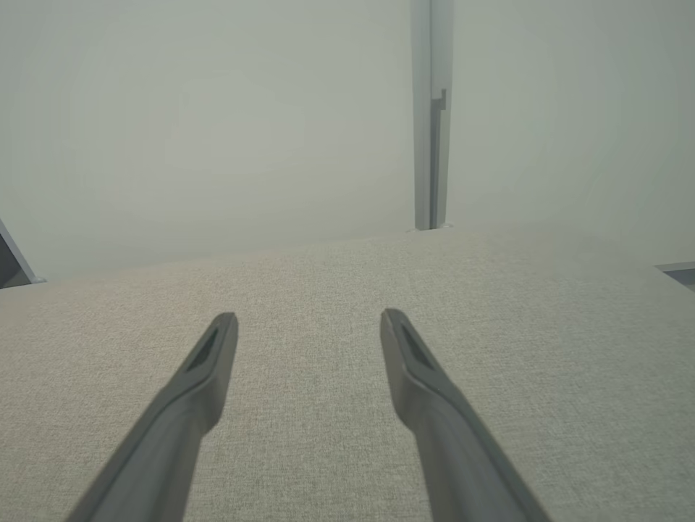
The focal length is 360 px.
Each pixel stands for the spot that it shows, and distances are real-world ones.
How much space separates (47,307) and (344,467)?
442mm

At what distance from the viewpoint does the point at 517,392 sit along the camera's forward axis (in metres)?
0.248

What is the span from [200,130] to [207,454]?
0.661 meters

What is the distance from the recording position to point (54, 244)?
802mm

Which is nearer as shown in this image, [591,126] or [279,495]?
[279,495]

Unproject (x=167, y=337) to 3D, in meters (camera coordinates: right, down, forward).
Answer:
(-0.173, 0.073, 0.321)

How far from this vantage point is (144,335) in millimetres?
326

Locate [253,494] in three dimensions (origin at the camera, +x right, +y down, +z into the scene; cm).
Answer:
(-5.4, 13.5, 19.1)

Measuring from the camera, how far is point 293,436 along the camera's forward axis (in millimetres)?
221

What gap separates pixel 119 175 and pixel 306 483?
0.783 meters

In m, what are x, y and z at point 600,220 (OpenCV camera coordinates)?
(0.547, -0.087, 0.848)

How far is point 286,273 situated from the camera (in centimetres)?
41.6

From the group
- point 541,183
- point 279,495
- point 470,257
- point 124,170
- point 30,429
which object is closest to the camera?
point 279,495

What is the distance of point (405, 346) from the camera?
93 millimetres

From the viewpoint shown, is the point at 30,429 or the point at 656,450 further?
the point at 30,429

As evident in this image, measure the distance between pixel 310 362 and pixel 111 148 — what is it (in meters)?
0.710

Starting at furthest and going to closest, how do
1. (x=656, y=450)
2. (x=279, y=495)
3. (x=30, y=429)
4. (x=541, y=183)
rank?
(x=541, y=183), (x=30, y=429), (x=656, y=450), (x=279, y=495)

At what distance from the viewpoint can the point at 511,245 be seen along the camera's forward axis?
439 millimetres

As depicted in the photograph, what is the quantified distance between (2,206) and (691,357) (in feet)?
3.871

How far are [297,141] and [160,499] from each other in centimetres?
73.5

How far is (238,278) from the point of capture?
0.422 meters

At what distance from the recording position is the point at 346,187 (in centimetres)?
78.1

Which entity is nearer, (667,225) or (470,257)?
(470,257)
